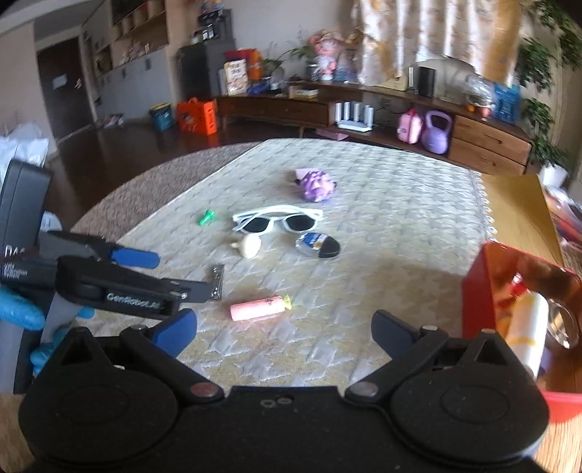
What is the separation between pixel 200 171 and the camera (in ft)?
1.800

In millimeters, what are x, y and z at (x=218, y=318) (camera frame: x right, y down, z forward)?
(-70, 72, 267)

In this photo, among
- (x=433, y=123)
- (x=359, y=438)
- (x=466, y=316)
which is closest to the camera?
(x=359, y=438)

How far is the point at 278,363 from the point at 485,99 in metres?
1.773

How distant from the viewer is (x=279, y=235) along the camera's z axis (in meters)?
0.366

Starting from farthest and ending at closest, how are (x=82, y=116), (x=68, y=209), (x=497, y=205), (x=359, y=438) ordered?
(x=82, y=116)
(x=68, y=209)
(x=497, y=205)
(x=359, y=438)

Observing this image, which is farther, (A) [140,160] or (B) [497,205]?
(A) [140,160]

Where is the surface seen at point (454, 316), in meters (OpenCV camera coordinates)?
(0.186, 0.074, 0.251)

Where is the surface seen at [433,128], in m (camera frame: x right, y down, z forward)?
(0.902, -0.734, 1.364)

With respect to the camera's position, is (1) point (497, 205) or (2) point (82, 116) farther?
(2) point (82, 116)

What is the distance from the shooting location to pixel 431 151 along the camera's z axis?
56.58 inches

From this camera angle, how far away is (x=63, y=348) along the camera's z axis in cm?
6.0

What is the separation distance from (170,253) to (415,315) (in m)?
0.314

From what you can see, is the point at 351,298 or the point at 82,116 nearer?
the point at 351,298

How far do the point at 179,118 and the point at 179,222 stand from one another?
253.5cm

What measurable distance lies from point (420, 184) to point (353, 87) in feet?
4.836

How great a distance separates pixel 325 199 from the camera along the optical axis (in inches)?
16.53

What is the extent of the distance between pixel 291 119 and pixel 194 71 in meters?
1.192

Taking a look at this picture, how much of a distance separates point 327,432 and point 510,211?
582 mm

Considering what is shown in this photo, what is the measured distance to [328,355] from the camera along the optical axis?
0.232 meters

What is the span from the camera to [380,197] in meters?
0.435

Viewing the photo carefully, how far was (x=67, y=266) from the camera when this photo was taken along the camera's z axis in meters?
0.122

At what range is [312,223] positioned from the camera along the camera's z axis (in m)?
0.374
